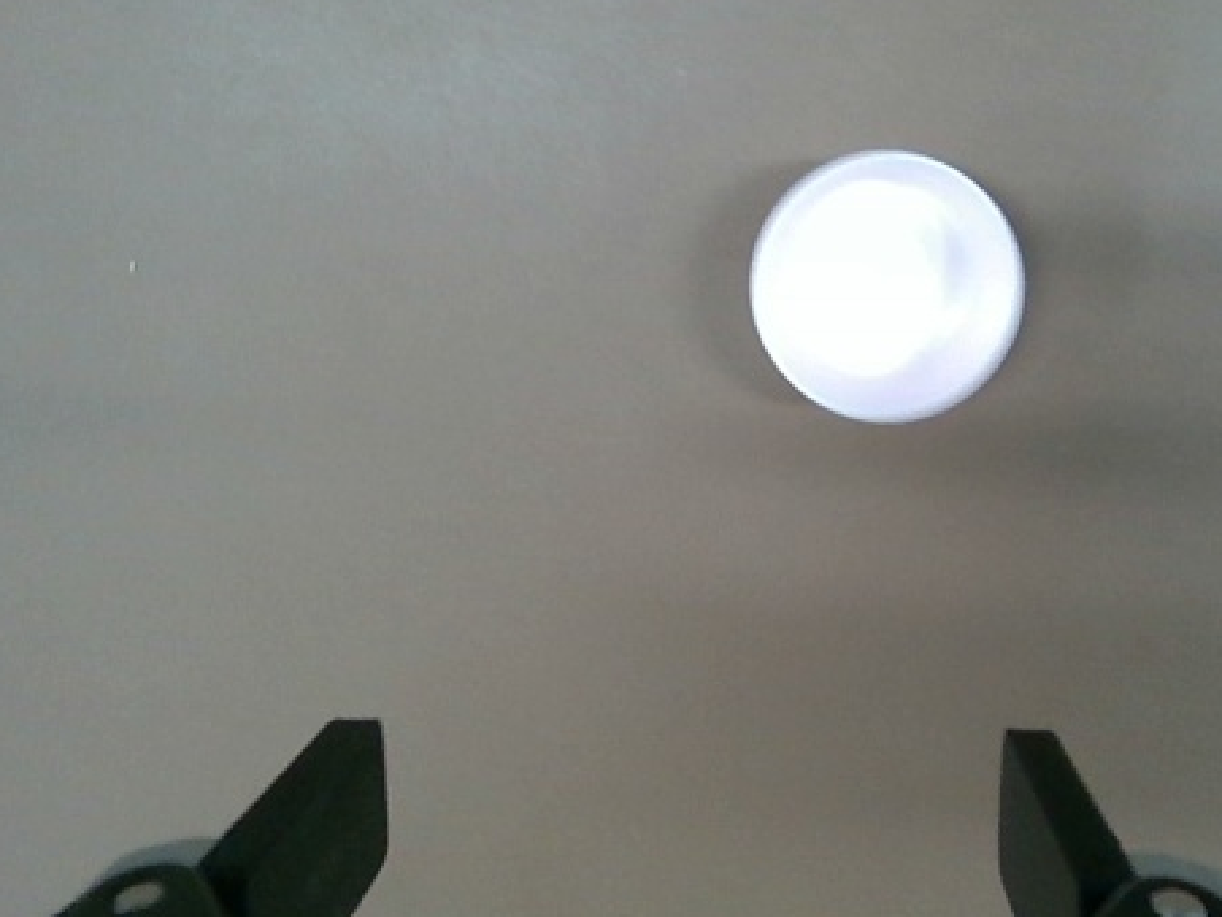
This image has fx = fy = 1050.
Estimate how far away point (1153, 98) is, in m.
0.493
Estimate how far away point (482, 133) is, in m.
0.501
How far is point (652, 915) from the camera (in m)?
0.599
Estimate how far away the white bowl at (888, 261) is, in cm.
48.5
